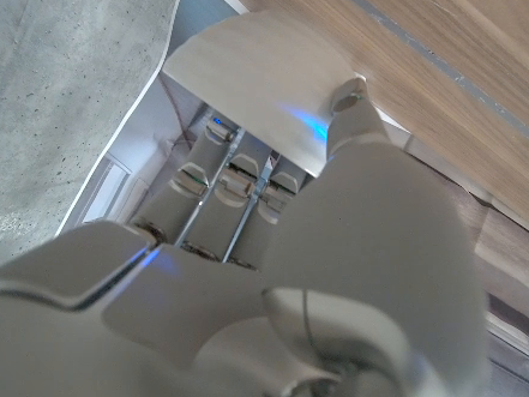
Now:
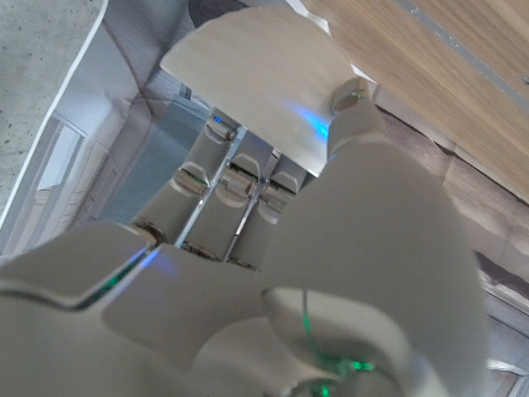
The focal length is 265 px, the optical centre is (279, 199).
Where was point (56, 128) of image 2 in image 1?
[107, 167]
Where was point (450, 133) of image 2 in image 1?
[486, 184]
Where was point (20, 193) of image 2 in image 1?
[68, 225]
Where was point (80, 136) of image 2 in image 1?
[126, 173]
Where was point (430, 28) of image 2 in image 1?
[474, 94]
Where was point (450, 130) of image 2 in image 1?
[486, 181]
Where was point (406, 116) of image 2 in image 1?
[439, 166]
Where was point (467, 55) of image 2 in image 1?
[513, 121]
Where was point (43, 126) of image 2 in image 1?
[96, 165]
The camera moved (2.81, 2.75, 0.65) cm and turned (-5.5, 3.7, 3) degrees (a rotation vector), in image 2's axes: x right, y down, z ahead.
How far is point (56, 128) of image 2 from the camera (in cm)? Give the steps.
Same point in image 1: (107, 167)
Lens distortion: small, but non-square pixels can throw off triangulation
Estimated depth: about 43.2 cm
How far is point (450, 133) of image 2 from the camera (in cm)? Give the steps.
Same point in image 1: (486, 184)
Lens distortion: small, but non-square pixels can throw off triangulation
Estimated depth: about 57.5 cm
